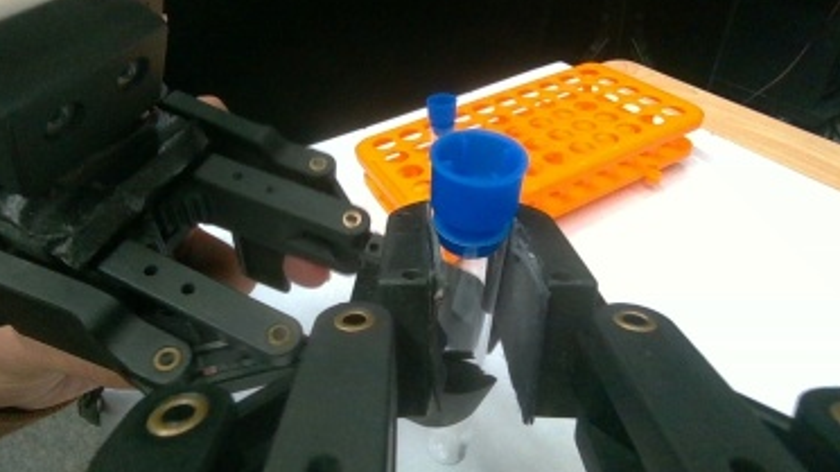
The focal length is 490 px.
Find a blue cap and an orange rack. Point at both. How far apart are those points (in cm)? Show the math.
Blue cap: pixel (479, 159), depth ≈ 7.4 cm
Orange rack: pixel (599, 125), depth ≈ 36.3 cm
Difference in the image plane ≈ 14.0 cm
Depth difference = 36.3 - 7.4 = 28.9 cm
Total distance = √(difference in the image plane² + depth difference²) = √(14.0² + 28.9²) = 32.1 cm
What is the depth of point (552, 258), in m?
0.078
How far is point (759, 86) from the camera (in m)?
1.314
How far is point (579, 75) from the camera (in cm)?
43.1
